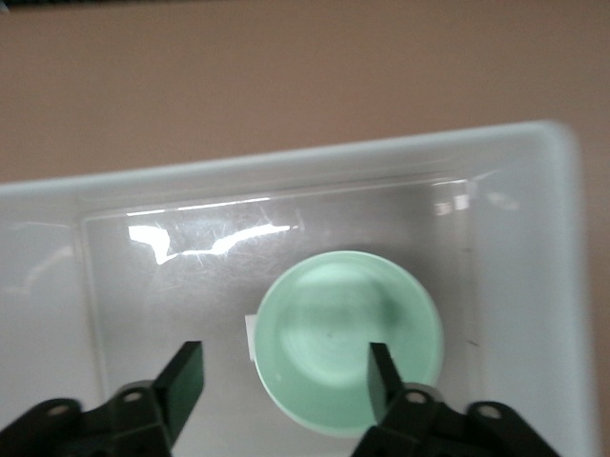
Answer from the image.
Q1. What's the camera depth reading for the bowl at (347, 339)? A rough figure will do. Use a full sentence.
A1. The distance between the camera and the bowl at (347, 339) comes out to 280 mm.

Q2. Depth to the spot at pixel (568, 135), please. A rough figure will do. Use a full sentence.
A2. The spot at pixel (568, 135) sits 270 mm from the camera.

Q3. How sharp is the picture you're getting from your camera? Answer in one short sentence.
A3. The picture is somewhat soft and blurry.

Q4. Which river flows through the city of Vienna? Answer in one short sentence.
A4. The Danube flows through Vienna.

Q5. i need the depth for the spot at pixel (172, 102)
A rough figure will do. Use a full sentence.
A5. The range from the camera to the spot at pixel (172, 102) is 275 mm.

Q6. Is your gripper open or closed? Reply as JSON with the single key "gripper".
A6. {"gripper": "open"}

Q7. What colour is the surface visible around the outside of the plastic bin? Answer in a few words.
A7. Plain brown or tan

